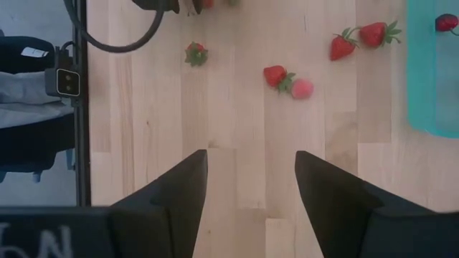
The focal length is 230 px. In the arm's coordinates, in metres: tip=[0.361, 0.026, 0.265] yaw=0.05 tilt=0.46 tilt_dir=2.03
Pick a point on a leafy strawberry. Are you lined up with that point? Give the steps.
Leafy strawberry: pixel (378, 33)
Spot straight below the gripper: (267, 150)
Offset right in the picture ≈ 0.157 m
Offset up in the picture ≈ 0.167 m
Picture right, in the arm's axes = (cos(yaw), sin(yaw)) = (cos(0.05), sin(0.05)) = (0.999, 0.050)
Picture up, in the arm's axes = (-sin(yaw), cos(yaw)) = (-0.050, 0.999)
Move = offset right × picture right + offset up × picture up = 0.157 × (0.999, 0.050) + 0.167 × (-0.050, 0.999) = (0.148, 0.175) m
Target = tip + move = (0.361, 0.026) + (0.148, 0.175) = (0.509, 0.201) m
Distance to move = √(0.148² + 0.175²) = 0.229 m
Lined up (within 0.02 m)? 0.229 ≥ 0.02, so no
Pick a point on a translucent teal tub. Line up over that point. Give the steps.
Translucent teal tub: pixel (432, 71)
Spot straight below the gripper: (267, 150)
Offset right in the picture ≈ 0.238 m
Offset up in the picture ≈ 0.116 m
Picture right, in the arm's axes = (cos(yaw), sin(yaw)) = (cos(0.05), sin(0.05)) = (0.999, 0.050)
Picture up, in the arm's axes = (-sin(yaw), cos(yaw)) = (-0.050, 0.999)
Move = offset right × picture right + offset up × picture up = 0.238 × (0.999, 0.050) + 0.116 × (-0.050, 0.999) = (0.232, 0.128) m
Target = tip + move = (0.361, 0.026) + (0.232, 0.128) = (0.593, 0.154) m
Distance to move = √(0.232² + 0.128²) = 0.265 m
Lined up already (within 0.02 m)? 0.265 ≥ 0.02, so no
